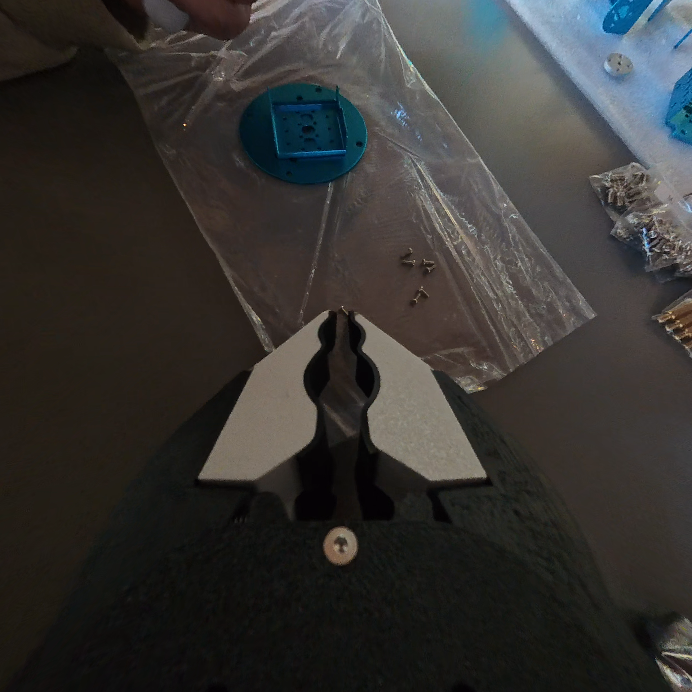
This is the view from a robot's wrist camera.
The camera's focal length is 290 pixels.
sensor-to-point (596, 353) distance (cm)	16.3
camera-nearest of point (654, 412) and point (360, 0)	point (654, 412)
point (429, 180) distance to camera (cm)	18.4
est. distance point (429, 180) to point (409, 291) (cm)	7.8
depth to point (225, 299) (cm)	15.4
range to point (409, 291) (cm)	16.4
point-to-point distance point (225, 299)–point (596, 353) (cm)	20.7
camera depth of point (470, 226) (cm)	17.8
